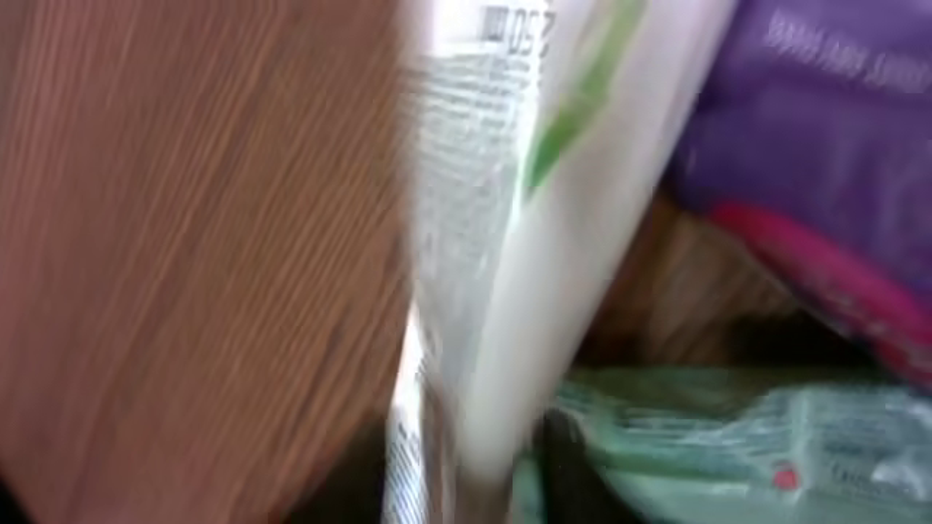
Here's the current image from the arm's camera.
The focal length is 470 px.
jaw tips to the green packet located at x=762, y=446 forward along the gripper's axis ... 1.0 cm
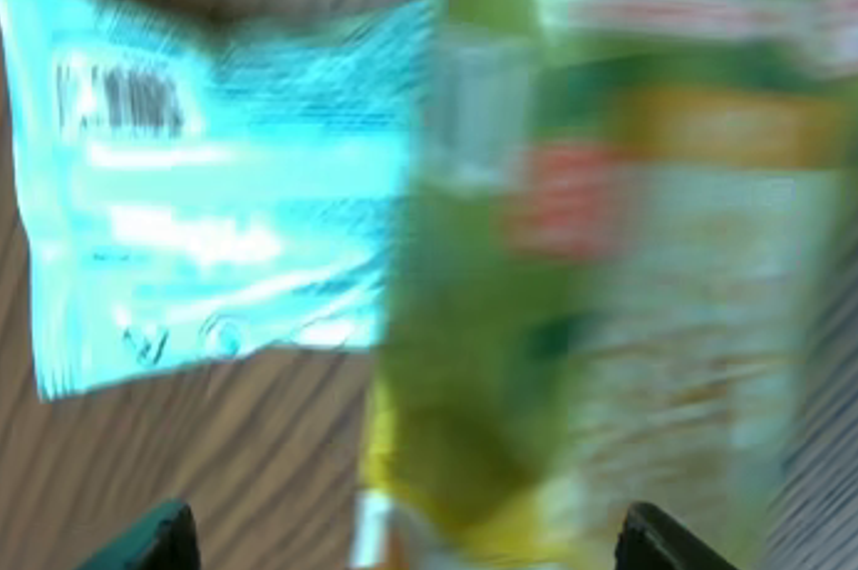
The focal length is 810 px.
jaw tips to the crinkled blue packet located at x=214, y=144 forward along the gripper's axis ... 7.7 cm
